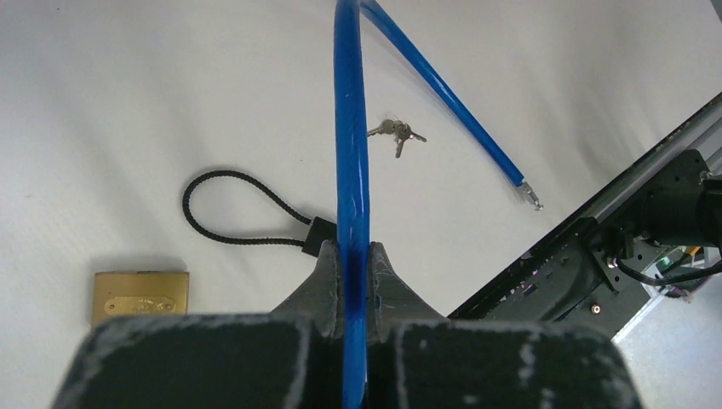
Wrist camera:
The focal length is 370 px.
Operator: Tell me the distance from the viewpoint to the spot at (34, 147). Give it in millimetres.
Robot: ~284 millimetres.
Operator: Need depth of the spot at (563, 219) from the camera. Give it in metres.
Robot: ~0.398 metres.
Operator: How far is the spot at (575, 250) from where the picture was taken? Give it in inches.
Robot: ~15.6 inches.
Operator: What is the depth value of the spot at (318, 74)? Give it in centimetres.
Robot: ~34.1 centimetres.
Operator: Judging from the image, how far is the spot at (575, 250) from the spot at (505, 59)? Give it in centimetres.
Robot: ~22.0 centimetres.
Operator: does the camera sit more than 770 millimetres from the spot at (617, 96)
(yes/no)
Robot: No.
